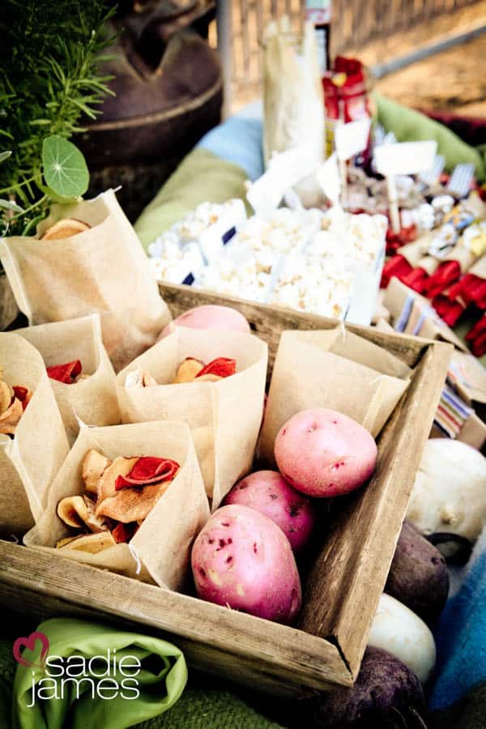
For my lab report, what is the width of the brown kraft paper wrapper seen at (163, 519)? Reply in plain English.
Answer: I'd put it at 11.5 cm.
need distance the purple potato seen at (418, 575) to the pink potato seen at (246, 564)
Reply in plain English.
Answer: roughly 18.7 cm
how wide would u say the pink potato seen at (246, 564) is
Reply in plain English.
Answer: I'd estimate 6.4 cm.
How far into the scene is the pink potato seen at (246, 564), counting from the camera? Reply in plain English.
Answer: About 51.6 cm.
Can you estimate how far the brown kraft paper wrapper seen at (163, 519) is from the weathered wood plank seen at (374, 521)? Reply in plain English.
Answer: That's roughly 13.5 cm.
